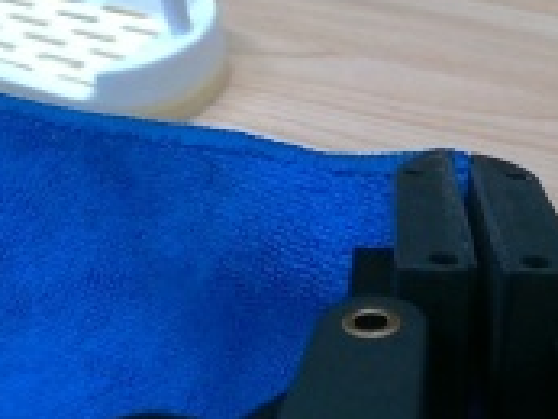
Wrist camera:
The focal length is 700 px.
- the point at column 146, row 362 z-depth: 16 centimeters
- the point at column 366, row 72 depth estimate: 25 centimeters
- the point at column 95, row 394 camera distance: 16 centimeters
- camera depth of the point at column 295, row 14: 29 centimeters
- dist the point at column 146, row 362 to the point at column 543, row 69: 17 centimeters
